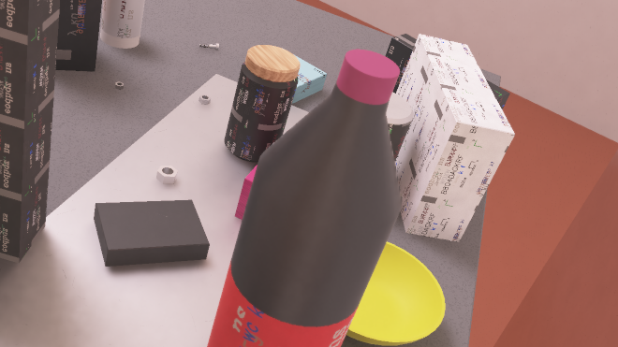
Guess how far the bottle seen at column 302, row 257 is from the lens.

about 15.7 inches

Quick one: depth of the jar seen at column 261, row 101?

about 30.7 inches

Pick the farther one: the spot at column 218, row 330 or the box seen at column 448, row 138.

the box seen at column 448, row 138

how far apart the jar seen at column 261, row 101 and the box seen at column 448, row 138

about 8.0 inches

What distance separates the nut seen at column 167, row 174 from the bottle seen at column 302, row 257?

about 15.2 inches

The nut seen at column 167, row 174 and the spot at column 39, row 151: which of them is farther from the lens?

the nut seen at column 167, row 174

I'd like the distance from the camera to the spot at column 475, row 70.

about 33.0 inches

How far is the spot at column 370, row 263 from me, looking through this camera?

about 16.4 inches

